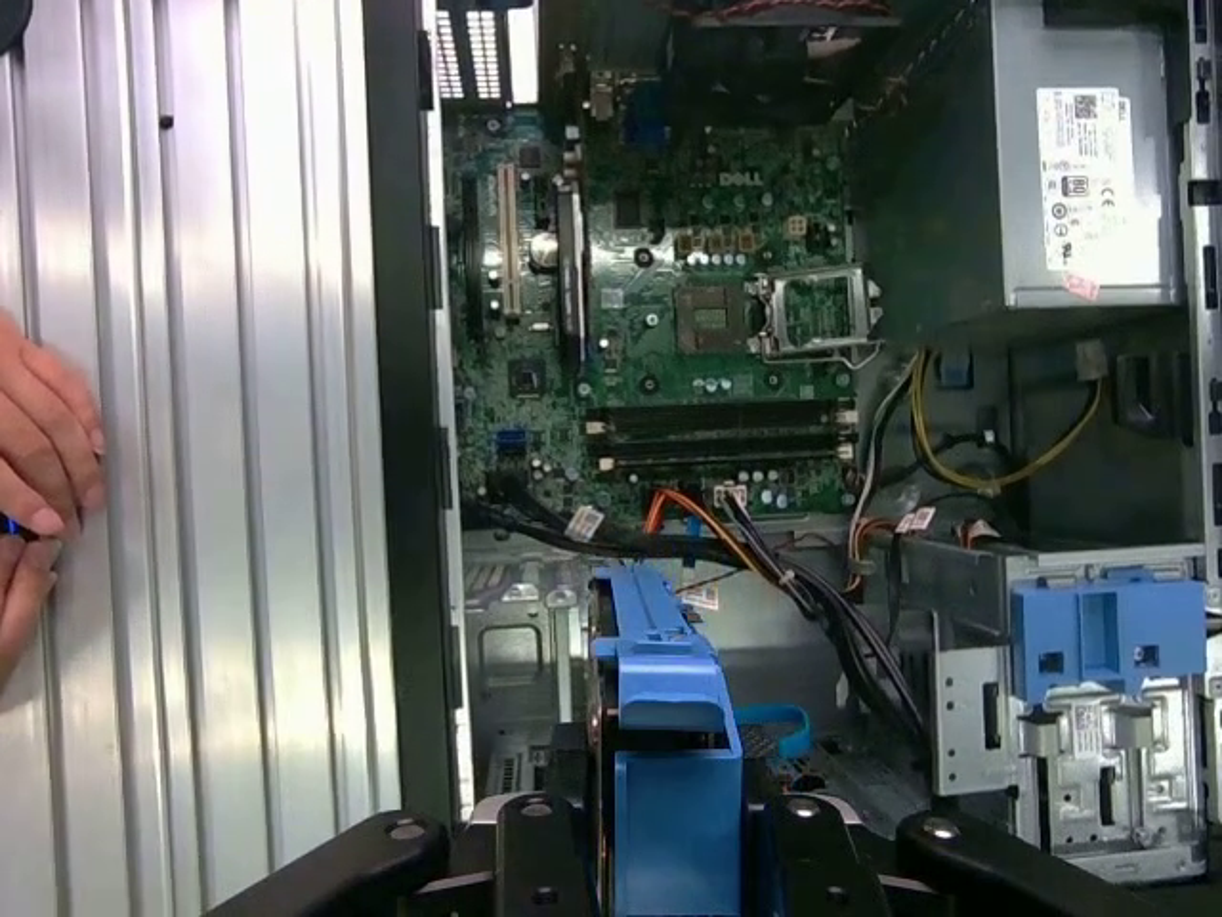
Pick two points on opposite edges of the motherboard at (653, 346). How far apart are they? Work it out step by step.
Actual size ≈ 20.7 cm
Edge pixels: (653, 132), (653, 484)
Apparent size = 484 - 132 = 352 px
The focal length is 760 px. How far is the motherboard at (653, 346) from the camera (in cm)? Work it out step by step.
Depth = focal length * actual size / apparent size = 760 * 20.7 / 352 = 44.7 cm
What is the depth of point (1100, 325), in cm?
37.0
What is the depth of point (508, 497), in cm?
39.2
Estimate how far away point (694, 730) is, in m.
0.124
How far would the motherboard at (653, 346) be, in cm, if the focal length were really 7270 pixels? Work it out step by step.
Depth = focal length * actual size / apparent size = 7270 * 20.7 / 352 = 427.5 cm
